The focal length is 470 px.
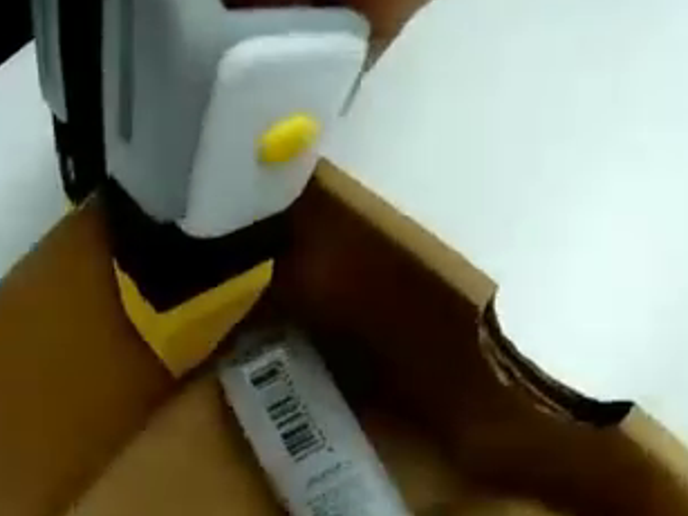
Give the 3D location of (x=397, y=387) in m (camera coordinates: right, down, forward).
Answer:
(0.014, 0.032, 0.114)

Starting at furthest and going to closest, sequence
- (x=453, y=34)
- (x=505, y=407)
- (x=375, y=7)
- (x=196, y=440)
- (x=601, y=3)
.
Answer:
(x=601, y=3)
(x=453, y=34)
(x=196, y=440)
(x=505, y=407)
(x=375, y=7)

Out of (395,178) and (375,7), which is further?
(395,178)

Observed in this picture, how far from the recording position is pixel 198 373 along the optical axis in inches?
5.73

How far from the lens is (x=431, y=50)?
0.803 feet

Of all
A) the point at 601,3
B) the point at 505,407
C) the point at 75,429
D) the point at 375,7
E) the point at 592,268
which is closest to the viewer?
the point at 375,7

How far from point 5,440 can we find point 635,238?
244 millimetres

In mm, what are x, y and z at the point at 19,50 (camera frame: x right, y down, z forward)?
(-229, -159, 255)

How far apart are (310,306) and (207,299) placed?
0.114 feet

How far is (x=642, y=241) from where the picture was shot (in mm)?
189

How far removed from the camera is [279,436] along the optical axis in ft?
0.380

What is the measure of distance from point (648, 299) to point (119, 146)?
201 millimetres

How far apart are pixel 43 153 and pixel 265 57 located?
8.48 inches

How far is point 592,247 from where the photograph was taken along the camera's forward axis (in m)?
0.185

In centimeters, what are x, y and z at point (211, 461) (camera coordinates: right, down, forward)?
(-4.2, 6.2, 13.3)

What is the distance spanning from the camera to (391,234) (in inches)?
2.94

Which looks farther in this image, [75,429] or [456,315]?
[75,429]

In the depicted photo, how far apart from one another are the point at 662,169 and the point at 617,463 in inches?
8.42

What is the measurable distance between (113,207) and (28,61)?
27.0 centimetres

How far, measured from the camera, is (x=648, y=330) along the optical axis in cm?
16.7

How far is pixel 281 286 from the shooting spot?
0.120 meters

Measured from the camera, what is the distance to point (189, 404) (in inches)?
5.56

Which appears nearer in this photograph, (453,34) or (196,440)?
(196,440)
